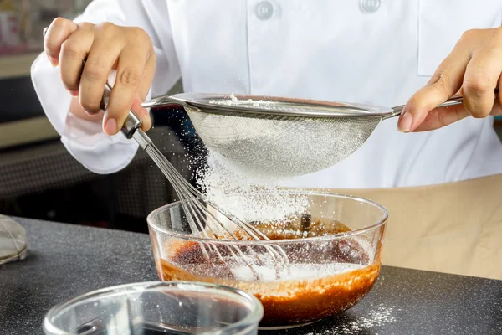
Give me a length estimate for the metal rim of sieve located at (269, 105).
Answer: roughly 0.221 metres
Along whichever side is longest, how long is the bowl rim located at (277, 241)?
Answer: roughly 0.188 metres
Out of the metal rim of sieve located at (269, 105) and the bowl rim located at (277, 241), which is closer in?
Answer: the bowl rim
Identify the one closer to the camera: the metal sieve located at (280, 128) or the glass mixing bowl located at (284, 260).
Answer: the glass mixing bowl
